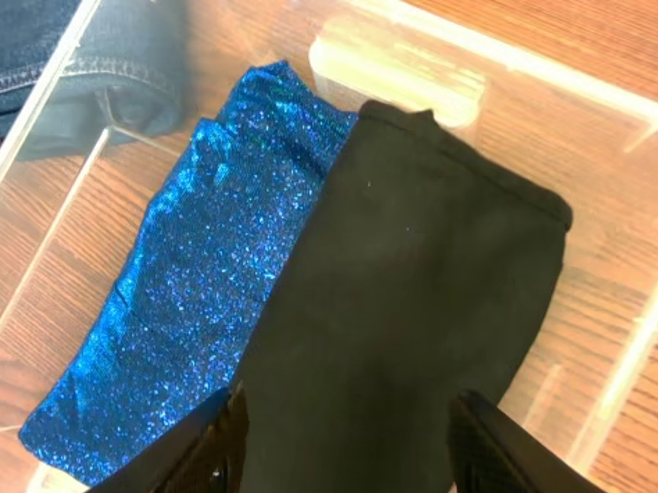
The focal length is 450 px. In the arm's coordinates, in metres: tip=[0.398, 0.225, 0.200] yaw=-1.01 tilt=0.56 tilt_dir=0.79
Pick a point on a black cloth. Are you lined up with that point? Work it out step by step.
Black cloth: pixel (407, 307)
Where the gripper would land: (382, 349)
Gap right in the picture ≈ 0.011 m
Gap up in the picture ≈ 0.020 m
Picture right, in the arm's axes = (cos(yaw), sin(yaw)) = (cos(-1.01), sin(-1.01)) = (0.532, -0.847)
Picture up, in the arm's axes = (-sin(yaw), cos(yaw)) = (0.847, 0.532)
Move = gap right × picture right + gap up × picture up = 0.011 × (0.532, -0.847) + 0.020 × (0.847, 0.532) = (0.023, 0.001) m
Target = tip + move = (0.398, 0.225) + (0.023, 0.001) = (0.421, 0.226) m
Distance to move = √(0.023² + 0.001²) = 0.023 m
Lined up (within 0.02 m)? 0.023 ≥ 0.02, so no
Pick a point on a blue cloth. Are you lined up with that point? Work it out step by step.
Blue cloth: pixel (231, 206)
Where the gripper would land: (382, 349)
Gap right in the picture ≈ -0.088 m
Gap up in the picture ≈ 0.076 m
Picture right, in the arm's axes = (cos(yaw), sin(yaw)) = (cos(-1.01), sin(-1.01)) = (0.532, -0.847)
Picture up, in the arm's axes = (-sin(yaw), cos(yaw)) = (0.847, 0.532)
Move = gap right × picture right + gap up × picture up = -0.088 × (0.532, -0.847) + 0.076 × (0.847, 0.532) = (0.018, 0.115) m
Target = tip + move = (0.398, 0.225) + (0.018, 0.115) = (0.416, 0.340) m
Distance to move = √(0.018² + 0.115²) = 0.116 m
Lined up (within 0.02 m)? 0.116 ≥ 0.02, so no
